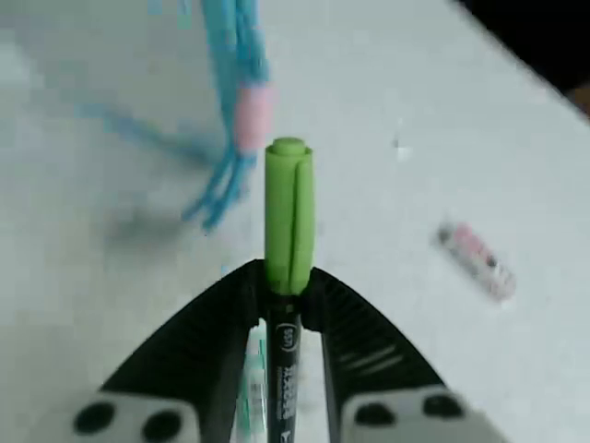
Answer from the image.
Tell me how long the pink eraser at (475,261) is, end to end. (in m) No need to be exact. 0.07
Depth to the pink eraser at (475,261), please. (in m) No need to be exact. 0.31
